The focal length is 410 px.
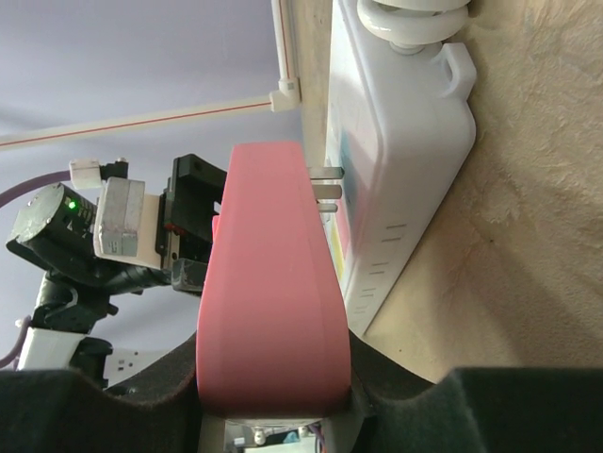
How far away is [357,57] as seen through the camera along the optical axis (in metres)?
0.14

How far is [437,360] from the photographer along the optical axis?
8.4cm

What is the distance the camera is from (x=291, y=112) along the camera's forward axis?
0.77 meters

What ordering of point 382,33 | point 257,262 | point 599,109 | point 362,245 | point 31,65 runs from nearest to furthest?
point 599,109 → point 257,262 → point 382,33 → point 362,245 → point 31,65

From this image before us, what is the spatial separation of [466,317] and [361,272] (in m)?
0.06

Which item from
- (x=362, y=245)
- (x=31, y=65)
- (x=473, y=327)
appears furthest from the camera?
(x=31, y=65)

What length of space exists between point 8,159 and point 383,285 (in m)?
0.80

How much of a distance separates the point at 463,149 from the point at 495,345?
63 mm

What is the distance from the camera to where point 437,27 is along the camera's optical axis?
0.395 ft

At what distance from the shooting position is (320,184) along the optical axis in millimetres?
198

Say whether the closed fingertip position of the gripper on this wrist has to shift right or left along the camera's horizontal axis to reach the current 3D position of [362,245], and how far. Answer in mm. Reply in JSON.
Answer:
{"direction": "right", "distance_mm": 35}

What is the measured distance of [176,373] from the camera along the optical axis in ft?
0.29

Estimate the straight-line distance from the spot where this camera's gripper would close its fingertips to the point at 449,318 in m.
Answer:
0.07

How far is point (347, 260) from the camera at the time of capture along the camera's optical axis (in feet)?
0.68

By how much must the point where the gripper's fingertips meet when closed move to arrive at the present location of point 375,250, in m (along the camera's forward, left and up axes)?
(0.036, -0.042, 0.017)

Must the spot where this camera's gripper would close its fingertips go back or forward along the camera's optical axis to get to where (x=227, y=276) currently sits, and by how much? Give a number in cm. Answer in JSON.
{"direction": "back", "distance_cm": 5.1}

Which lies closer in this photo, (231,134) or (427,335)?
(427,335)

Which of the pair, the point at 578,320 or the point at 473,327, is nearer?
the point at 578,320

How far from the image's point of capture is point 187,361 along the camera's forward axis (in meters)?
0.10

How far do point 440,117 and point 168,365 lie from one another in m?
0.10

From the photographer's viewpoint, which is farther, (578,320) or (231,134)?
(231,134)

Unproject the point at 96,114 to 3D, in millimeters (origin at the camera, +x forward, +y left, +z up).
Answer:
(724, 373, 203)

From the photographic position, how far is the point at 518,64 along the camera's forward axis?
10.2 cm

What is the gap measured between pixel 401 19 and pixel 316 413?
10.8 cm

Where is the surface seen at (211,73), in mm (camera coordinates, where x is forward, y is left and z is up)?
(713, 159, 269)

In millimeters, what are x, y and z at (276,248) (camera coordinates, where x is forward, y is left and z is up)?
(106, 7, -6)
